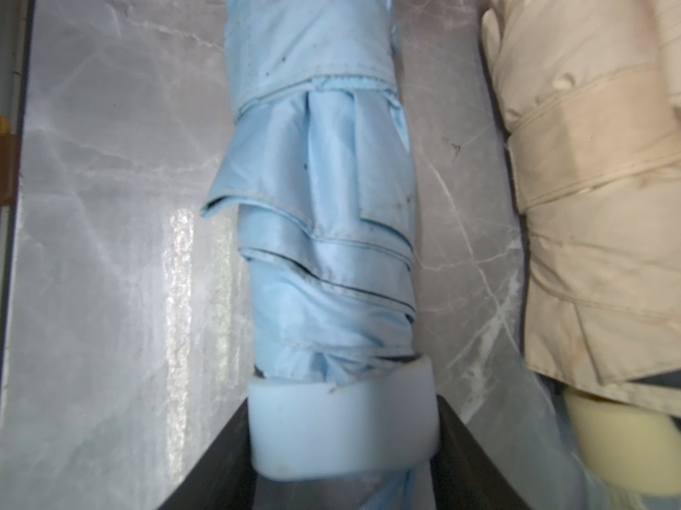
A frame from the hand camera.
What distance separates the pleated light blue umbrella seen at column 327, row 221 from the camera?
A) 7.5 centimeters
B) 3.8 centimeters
A
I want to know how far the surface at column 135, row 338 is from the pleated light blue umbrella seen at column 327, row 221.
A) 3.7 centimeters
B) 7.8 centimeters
B
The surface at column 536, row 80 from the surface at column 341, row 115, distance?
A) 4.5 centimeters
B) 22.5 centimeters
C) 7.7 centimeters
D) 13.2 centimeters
C
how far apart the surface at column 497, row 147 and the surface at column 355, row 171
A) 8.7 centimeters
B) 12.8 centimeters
A
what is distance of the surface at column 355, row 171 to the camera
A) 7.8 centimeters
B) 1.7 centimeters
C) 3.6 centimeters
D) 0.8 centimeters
A
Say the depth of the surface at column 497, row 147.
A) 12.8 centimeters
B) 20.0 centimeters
A
